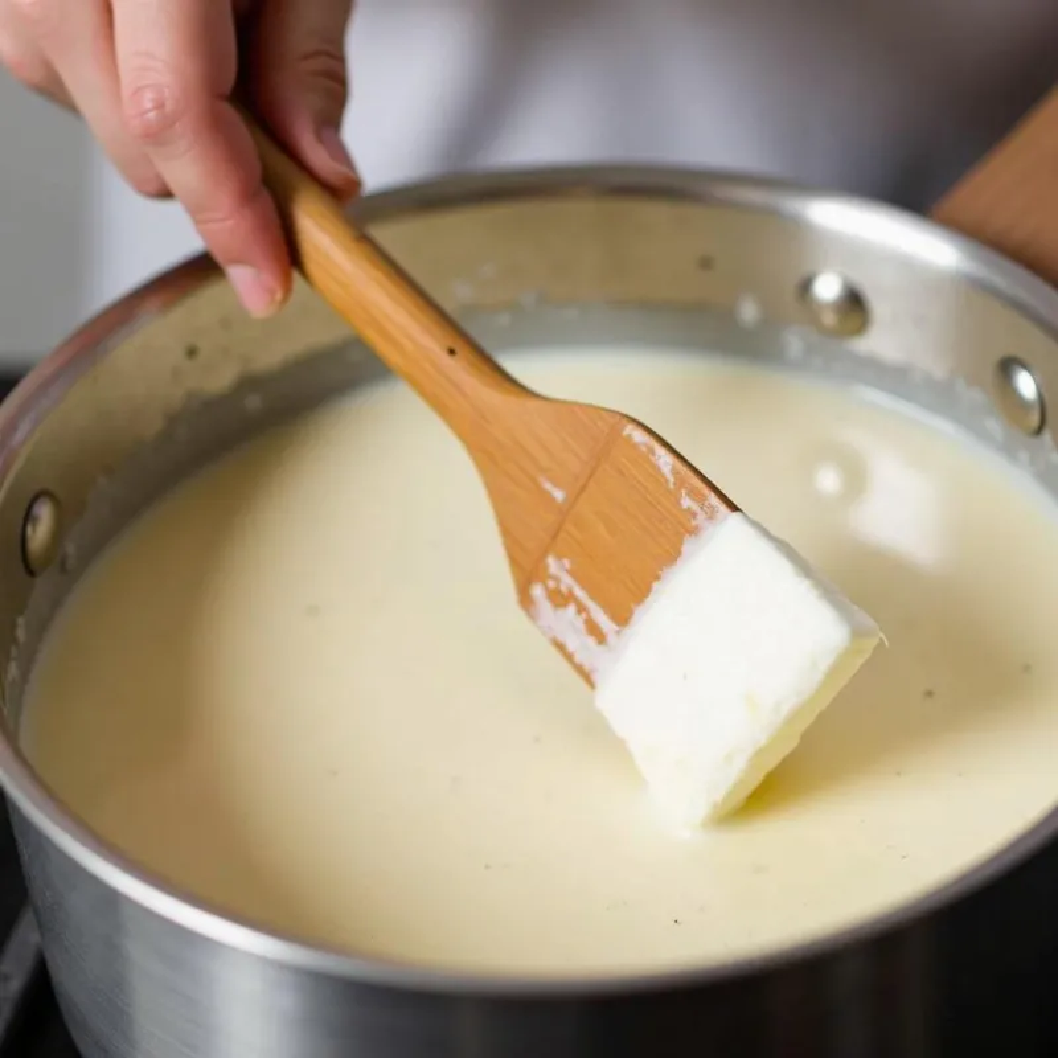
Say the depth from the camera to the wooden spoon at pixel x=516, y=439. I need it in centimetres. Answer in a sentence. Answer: The wooden spoon at pixel x=516, y=439 appears at a camera distance of 59.5 cm.
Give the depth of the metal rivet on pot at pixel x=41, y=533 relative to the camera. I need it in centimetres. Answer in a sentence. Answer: The z-distance from the camera to the metal rivet on pot at pixel x=41, y=533 is 62.8 cm.
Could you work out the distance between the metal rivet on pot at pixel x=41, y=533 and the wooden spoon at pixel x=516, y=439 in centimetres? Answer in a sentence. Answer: The real-world distance between the metal rivet on pot at pixel x=41, y=533 and the wooden spoon at pixel x=516, y=439 is approximately 11.8 cm.
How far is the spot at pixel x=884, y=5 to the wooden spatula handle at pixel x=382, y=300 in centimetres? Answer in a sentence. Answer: The estimated distance from the wooden spatula handle at pixel x=382, y=300 to the spot at pixel x=884, y=5 is 18.7 cm.
